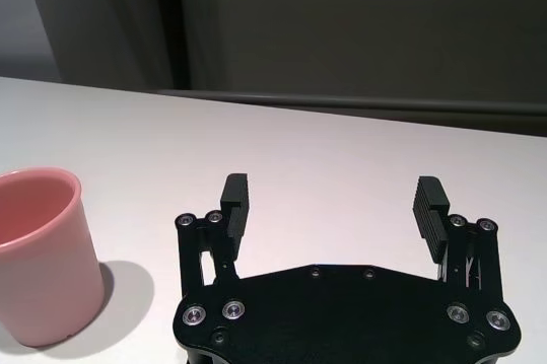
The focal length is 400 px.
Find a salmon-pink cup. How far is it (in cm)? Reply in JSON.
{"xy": [41, 280], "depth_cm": 20.4}
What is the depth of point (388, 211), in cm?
32.4
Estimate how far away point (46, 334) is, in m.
0.223
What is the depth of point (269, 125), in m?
0.450
